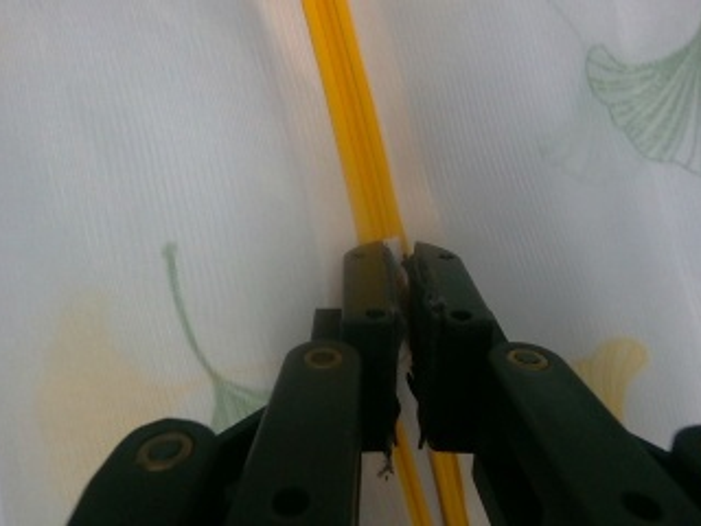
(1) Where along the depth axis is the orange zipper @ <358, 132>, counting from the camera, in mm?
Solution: 107 mm
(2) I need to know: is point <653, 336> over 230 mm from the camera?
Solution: no
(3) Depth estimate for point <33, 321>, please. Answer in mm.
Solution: 105 mm
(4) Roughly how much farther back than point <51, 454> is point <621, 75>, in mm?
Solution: 22 mm
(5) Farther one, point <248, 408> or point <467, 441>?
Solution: point <248, 408>
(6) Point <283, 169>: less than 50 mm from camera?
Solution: no
